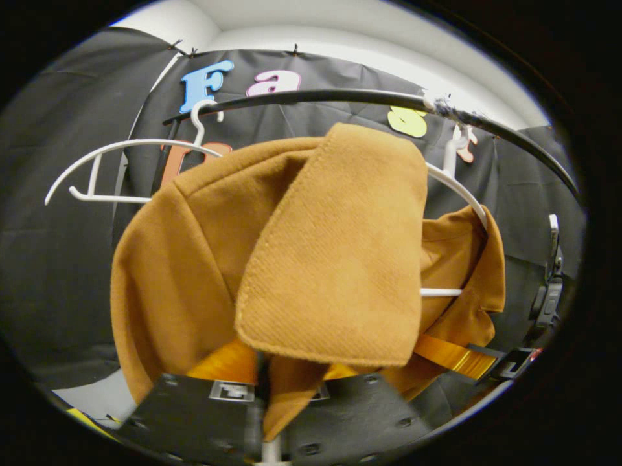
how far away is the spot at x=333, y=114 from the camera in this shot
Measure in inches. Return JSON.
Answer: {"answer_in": 25.9}
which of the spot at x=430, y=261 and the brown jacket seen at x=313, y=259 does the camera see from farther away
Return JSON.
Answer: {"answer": "spot at x=430, y=261"}
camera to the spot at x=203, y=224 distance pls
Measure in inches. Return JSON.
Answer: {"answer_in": 3.0}
